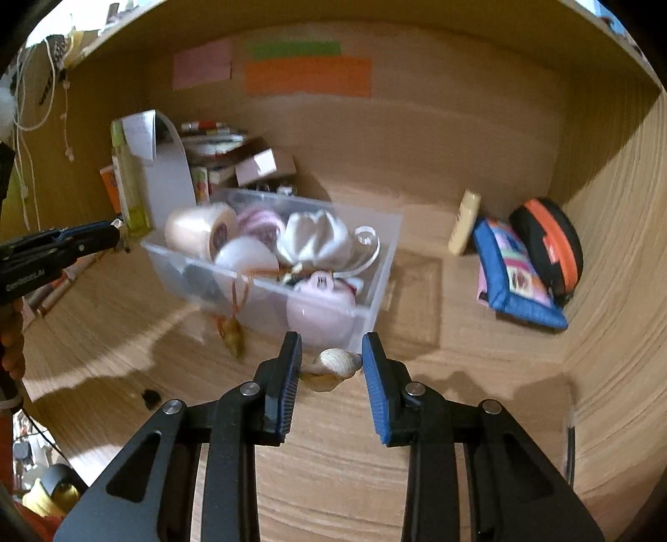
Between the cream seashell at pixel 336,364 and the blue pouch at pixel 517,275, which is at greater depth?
blue pouch
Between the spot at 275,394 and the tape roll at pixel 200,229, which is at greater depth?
tape roll at pixel 200,229
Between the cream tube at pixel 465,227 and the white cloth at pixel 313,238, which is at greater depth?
cream tube
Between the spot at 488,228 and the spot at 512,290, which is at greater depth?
spot at 488,228
